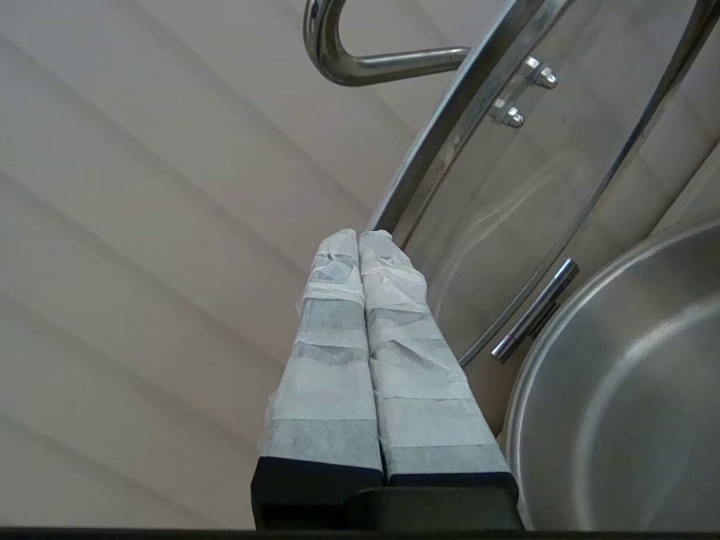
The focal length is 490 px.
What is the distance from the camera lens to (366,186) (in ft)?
1.373

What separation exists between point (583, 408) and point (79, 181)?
1.342 ft

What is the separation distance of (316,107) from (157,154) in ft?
0.423

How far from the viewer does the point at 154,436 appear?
15.56 inches

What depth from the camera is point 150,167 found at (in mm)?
355

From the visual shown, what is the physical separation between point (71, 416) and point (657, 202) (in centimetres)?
56.0

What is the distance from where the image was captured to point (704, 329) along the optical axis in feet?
1.204

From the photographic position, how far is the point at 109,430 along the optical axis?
1.247ft

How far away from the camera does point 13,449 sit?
0.356 metres

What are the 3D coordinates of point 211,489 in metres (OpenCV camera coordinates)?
(-0.134, 0.197, 0.423)

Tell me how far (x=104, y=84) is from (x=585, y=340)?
0.398 m

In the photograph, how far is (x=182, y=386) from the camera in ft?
1.299

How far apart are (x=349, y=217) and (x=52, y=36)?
0.832ft

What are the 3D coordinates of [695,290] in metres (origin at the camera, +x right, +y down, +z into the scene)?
(0.239, 0.015, 0.369)

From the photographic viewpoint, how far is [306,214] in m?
0.407

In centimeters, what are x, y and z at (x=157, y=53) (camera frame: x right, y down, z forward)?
(-14.7, -15.7, 34.2)

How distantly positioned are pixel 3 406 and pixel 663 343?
49.9 cm

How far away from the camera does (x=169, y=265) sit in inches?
14.71
